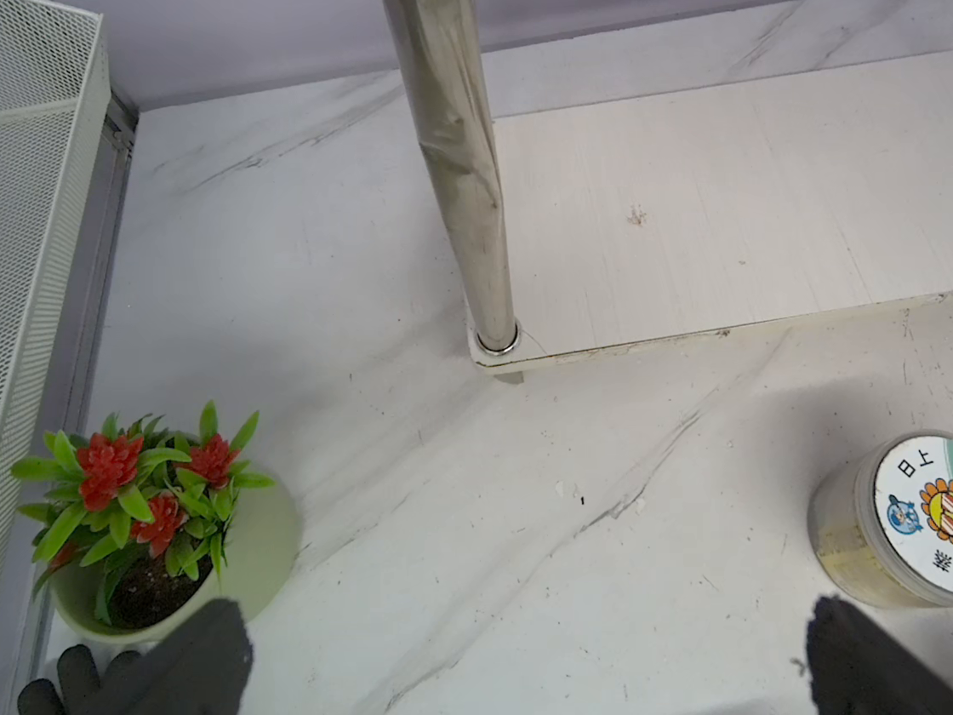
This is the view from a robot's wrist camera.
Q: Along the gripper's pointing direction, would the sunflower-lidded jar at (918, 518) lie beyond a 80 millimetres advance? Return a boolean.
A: True
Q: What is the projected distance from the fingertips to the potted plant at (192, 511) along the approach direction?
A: 149 millimetres
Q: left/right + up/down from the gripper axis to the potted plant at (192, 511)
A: 168 millimetres to the left, 125 millimetres down
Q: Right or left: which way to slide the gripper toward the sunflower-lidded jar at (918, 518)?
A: Right
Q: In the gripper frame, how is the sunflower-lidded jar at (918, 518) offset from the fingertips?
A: 201 millimetres to the right, 139 millimetres down, 158 millimetres forward
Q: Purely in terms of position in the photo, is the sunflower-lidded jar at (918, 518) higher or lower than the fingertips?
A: Higher
